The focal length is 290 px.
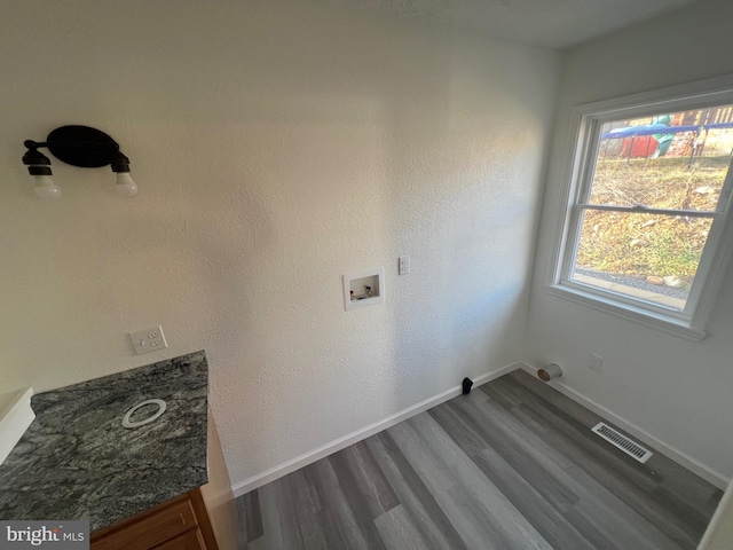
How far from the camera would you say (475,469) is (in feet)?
5.57

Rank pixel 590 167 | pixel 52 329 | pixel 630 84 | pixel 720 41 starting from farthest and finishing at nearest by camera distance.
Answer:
pixel 590 167
pixel 630 84
pixel 720 41
pixel 52 329

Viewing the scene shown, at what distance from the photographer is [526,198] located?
6.88ft

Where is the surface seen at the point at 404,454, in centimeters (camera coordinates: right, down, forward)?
(24, 114, 182)

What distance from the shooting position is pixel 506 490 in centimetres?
157

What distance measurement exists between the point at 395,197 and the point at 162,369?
1.40 metres

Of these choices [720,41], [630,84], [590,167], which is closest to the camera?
[720,41]

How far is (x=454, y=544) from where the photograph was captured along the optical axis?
53.4 inches

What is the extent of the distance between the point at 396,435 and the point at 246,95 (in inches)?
83.2

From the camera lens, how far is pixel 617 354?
190 centimetres

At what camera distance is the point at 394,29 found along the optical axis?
138 cm

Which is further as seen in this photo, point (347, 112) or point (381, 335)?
point (381, 335)

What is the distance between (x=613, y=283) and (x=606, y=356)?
0.50 m

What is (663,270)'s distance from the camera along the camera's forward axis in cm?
170

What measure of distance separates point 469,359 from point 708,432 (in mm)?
1284

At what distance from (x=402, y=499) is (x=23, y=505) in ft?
4.89

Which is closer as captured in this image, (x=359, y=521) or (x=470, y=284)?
(x=359, y=521)

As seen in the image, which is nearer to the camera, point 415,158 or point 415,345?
point 415,158

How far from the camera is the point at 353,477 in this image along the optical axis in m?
1.69

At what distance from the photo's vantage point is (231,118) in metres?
1.17

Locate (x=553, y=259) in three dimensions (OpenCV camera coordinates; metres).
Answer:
(1.43, -0.12, 2.18)

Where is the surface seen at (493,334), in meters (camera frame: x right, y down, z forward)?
(1.03, 0.48, 2.32)

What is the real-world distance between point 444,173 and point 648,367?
1728mm
